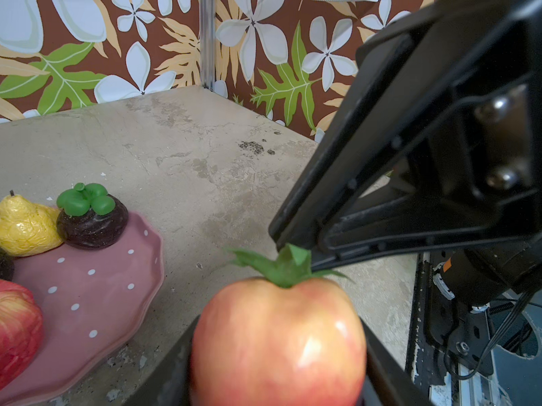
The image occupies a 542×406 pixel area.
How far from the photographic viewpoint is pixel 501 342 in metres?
0.278

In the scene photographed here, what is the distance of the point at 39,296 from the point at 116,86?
52.0cm

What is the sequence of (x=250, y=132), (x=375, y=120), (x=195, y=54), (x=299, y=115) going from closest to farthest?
(x=375, y=120), (x=250, y=132), (x=299, y=115), (x=195, y=54)

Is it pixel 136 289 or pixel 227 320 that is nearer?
pixel 227 320

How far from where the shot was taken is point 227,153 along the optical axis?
1.552 ft

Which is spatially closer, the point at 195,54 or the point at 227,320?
the point at 227,320

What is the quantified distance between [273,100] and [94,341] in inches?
25.72

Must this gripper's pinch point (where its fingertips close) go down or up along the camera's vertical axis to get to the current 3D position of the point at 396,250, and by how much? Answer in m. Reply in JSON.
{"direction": "up", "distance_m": 0.035}

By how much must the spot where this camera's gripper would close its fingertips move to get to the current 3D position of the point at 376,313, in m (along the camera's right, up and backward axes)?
(0.131, -0.079, -0.189)

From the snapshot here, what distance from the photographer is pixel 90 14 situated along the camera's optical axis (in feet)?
1.544

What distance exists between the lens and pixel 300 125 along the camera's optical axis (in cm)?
67.9

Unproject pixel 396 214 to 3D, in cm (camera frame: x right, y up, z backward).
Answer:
(4.7, -0.4, -8.4)

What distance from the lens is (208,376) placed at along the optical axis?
0.061 meters

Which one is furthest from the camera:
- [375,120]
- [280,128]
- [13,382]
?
[280,128]

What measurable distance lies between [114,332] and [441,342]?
0.349 m

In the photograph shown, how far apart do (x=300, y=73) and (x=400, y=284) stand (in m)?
0.529

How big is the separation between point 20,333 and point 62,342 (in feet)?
0.164

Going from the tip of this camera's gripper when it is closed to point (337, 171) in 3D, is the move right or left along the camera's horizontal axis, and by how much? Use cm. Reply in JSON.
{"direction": "right", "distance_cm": 1.7}

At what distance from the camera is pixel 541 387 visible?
251 millimetres

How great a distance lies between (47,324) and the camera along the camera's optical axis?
20.9 centimetres

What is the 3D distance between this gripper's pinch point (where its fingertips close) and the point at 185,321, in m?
0.182

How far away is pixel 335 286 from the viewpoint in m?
0.078

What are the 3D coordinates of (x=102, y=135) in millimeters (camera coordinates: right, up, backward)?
(-318, 121, -441)

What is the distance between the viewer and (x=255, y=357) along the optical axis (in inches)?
2.32

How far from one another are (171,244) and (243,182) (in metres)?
0.164

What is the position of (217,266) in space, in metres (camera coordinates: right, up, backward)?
(-0.067, -0.074, -0.289)

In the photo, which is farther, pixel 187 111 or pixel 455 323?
pixel 187 111
